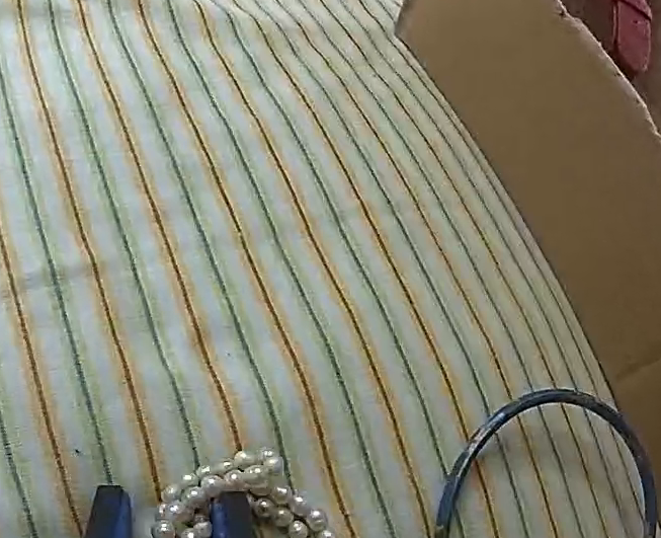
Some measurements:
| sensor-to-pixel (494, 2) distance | 18.0 cm |
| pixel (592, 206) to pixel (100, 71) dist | 14.4 cm |
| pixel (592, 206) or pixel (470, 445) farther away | pixel (592, 206) |
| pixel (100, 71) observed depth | 16.0 cm |
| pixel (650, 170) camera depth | 14.9 cm |
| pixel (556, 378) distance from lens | 16.9 cm |
